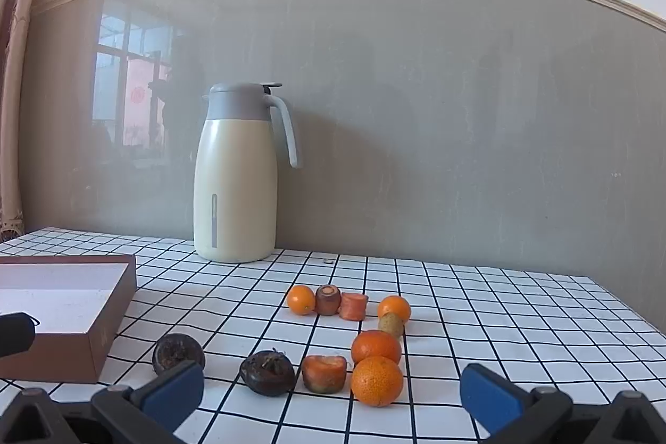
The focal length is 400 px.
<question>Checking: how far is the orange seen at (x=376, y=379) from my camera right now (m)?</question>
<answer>Relative to the camera, the orange seen at (x=376, y=379) sits at a depth of 0.285m.</answer>
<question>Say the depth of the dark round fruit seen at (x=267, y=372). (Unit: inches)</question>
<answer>The dark round fruit seen at (x=267, y=372) appears at a camera distance of 11.6in.</answer>
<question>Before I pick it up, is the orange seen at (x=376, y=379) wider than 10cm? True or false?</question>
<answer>false</answer>
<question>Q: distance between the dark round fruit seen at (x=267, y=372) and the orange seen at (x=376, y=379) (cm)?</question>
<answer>The dark round fruit seen at (x=267, y=372) and the orange seen at (x=376, y=379) are 8.3cm apart.</answer>
